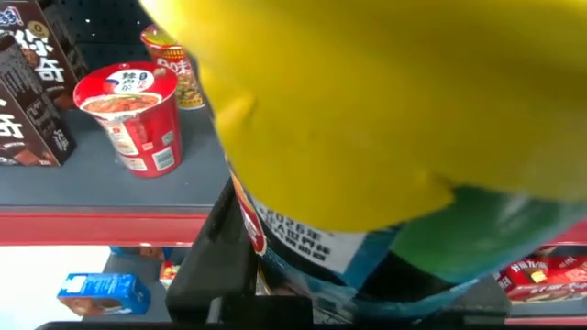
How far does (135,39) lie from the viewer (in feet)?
1.548

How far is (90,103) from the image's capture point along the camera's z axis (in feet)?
0.914

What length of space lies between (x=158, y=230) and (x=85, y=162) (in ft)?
0.434

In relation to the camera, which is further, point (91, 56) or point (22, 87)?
point (91, 56)

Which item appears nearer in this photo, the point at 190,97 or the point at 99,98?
the point at 99,98

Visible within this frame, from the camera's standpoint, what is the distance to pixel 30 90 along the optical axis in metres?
0.306

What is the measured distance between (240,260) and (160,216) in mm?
285

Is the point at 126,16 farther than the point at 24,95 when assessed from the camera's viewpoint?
Yes

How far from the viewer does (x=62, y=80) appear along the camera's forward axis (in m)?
0.396

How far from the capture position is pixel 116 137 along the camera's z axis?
0.961 feet

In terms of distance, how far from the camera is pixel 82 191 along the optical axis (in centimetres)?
33.4

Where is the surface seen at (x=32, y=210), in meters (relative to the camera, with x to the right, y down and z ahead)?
(-0.277, 0.044, 0.315)

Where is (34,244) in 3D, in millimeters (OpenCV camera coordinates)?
(-283, 82, 324)

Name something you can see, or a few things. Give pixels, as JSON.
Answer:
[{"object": "yellow-lidded can", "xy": [367, 110]}]

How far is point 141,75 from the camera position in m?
0.316

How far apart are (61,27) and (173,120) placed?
0.714 feet

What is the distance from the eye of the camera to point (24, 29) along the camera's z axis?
351 millimetres

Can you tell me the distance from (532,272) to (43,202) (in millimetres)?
862
